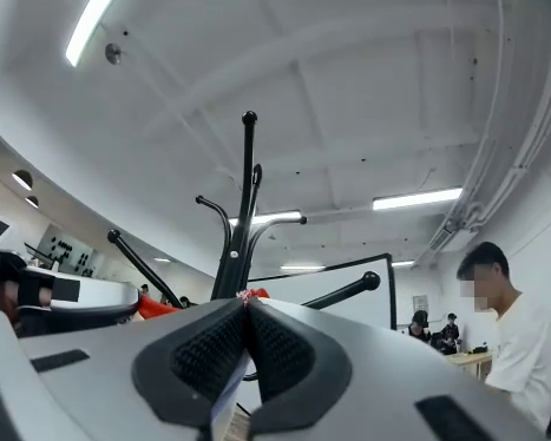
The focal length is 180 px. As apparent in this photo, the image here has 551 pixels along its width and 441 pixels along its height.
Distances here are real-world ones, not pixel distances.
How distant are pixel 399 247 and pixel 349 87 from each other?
3903mm

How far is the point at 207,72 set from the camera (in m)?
1.759

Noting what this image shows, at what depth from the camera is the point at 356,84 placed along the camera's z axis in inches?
68.62

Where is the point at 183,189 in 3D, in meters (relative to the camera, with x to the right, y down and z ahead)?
(-1.977, -0.674, 3.508)

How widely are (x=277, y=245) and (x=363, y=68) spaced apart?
421.0 centimetres

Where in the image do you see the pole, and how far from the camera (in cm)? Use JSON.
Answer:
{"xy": [247, 206], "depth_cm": 29.0}

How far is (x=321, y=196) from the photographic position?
3.268 metres

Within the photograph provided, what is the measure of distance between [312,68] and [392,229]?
3.456 m

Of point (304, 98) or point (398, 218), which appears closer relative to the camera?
point (304, 98)

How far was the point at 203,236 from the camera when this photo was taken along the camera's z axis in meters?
3.905

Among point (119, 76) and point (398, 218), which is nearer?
point (119, 76)

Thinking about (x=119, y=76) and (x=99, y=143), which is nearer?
(x=119, y=76)

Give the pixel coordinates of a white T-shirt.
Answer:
[518, 349]

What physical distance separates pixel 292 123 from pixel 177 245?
118.29 inches

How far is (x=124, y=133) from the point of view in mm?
2304

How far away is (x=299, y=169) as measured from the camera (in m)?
2.854

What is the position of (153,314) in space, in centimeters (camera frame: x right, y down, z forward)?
(-9.9, 8.1, 12.0)

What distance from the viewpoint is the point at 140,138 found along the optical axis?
8.168 feet

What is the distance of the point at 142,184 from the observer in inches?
102.07
